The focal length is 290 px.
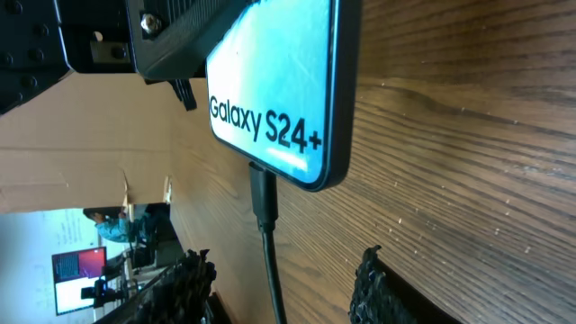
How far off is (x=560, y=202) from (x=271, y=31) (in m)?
0.13

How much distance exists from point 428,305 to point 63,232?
3.71m

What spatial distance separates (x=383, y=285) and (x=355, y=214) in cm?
14.8

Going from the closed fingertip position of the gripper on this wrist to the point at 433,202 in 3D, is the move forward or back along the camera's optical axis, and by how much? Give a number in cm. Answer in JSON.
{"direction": "forward", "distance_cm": 7.0}

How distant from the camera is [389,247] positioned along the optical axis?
7.54 inches

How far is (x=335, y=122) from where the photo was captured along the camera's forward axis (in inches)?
2.54

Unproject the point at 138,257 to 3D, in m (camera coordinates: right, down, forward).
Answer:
(-1.542, 1.017, 3.035)

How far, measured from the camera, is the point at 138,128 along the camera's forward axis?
748mm

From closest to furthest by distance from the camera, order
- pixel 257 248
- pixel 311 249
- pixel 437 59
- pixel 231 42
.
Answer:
pixel 231 42 → pixel 437 59 → pixel 311 249 → pixel 257 248

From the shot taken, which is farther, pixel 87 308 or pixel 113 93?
pixel 87 308

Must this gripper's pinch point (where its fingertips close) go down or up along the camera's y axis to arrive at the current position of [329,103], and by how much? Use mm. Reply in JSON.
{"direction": "up", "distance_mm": 47}

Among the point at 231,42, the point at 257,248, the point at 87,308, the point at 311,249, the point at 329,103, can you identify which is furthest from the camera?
the point at 87,308

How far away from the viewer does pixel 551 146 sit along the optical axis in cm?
12.1

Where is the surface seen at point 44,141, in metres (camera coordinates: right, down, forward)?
(-0.548, -0.043, 0.657)

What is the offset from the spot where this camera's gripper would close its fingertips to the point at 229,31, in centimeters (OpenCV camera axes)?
(-1.8, -7.7, 0.0)

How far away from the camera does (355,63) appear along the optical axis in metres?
0.06

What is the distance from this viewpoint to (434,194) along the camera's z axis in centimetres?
16.5

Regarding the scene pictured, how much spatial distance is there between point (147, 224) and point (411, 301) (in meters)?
3.44

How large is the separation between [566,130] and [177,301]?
153 mm

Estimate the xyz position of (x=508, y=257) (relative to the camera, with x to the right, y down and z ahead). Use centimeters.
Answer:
(10.4, 4.5, 13.4)

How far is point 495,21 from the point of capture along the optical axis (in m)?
0.14

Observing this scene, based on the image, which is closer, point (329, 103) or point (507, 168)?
point (329, 103)

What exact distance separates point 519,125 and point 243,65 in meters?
0.12

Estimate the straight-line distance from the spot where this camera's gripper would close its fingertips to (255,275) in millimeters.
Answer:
296

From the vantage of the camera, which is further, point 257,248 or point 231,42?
point 257,248

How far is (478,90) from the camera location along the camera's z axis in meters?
0.14

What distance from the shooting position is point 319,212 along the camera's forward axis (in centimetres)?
25.3
